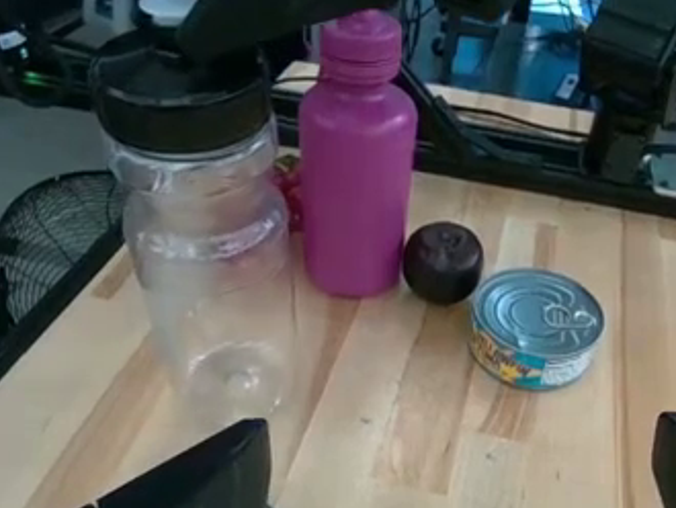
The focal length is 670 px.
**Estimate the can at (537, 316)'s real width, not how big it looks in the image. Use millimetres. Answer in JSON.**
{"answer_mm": 81}

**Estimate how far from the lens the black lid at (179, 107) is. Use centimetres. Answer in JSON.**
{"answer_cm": 24.1}

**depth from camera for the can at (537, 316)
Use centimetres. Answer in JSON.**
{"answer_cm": 42.6}

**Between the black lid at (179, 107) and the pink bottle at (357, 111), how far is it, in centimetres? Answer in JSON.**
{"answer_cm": 16.2}

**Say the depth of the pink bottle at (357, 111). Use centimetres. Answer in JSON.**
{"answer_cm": 38.7}

